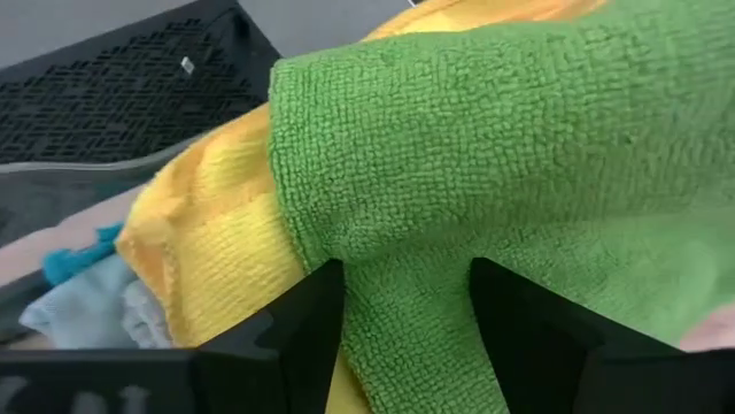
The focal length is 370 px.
[request] What distance separates the spot at pixel (x=655, y=32) from the camera?
[reply] 8.9 centimeters.
[request] I want to know how far the green towel at (x=482, y=150) is from the camera. Don't guess: give 'skip' if it isn't shown.
[reply] 9.3 centimeters.
